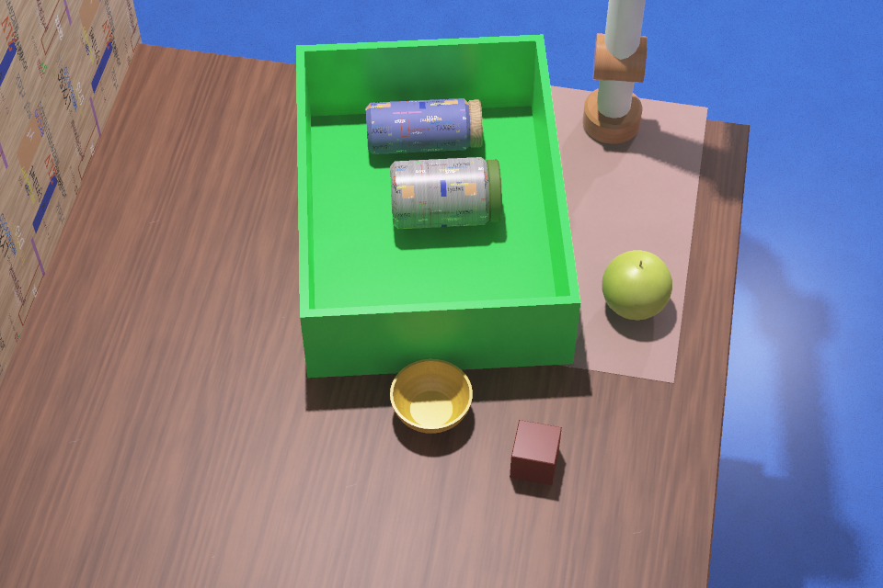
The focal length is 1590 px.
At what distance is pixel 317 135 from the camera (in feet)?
6.54

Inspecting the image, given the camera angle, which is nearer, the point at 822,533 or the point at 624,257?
the point at 624,257

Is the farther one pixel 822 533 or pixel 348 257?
pixel 822 533

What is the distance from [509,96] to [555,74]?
3.547 ft

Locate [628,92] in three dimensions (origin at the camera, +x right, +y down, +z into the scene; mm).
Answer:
(228, -246, 1936)

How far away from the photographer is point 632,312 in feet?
5.88

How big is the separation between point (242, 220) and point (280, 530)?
0.42 meters

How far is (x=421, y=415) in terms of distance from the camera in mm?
1754

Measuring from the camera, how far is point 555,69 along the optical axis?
10.077 ft

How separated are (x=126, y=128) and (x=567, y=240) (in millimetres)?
611

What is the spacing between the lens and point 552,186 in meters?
1.83

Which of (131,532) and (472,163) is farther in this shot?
(472,163)

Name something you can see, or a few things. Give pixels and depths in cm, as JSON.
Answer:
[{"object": "jar", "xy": [445, 192], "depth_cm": 184.6}, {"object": "cube", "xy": [535, 452], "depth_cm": 167.9}]

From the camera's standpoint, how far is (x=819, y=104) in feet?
9.91

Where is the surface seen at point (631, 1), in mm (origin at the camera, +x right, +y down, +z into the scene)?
(217, -335, 1815)

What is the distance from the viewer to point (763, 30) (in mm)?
3132

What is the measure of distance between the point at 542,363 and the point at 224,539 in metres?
0.41

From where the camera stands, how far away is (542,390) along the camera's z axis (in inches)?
70.00
